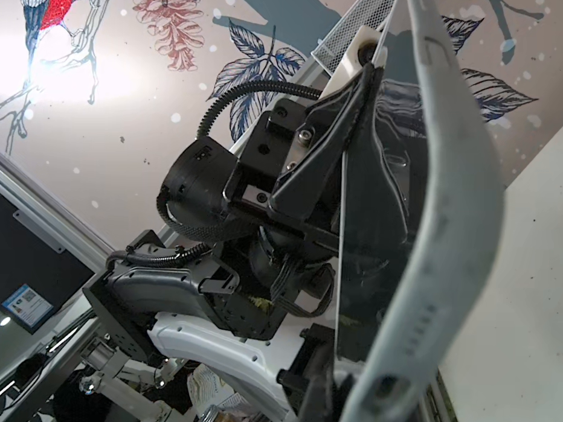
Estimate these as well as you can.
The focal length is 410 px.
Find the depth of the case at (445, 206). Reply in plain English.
I'd estimate 5.6 centimeters.
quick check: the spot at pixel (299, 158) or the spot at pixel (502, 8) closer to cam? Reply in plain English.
Should be the spot at pixel (299, 158).
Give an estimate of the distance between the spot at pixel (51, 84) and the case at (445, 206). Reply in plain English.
About 83.1 centimeters apart.
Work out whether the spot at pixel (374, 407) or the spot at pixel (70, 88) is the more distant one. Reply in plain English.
The spot at pixel (70, 88) is the farther one.
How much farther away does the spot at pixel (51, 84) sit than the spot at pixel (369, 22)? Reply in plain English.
About 14.5 centimeters.
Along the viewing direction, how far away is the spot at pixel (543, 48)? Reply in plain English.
About 61.0 centimeters.
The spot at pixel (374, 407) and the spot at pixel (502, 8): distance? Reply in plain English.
Straight line: 73.7 centimeters.
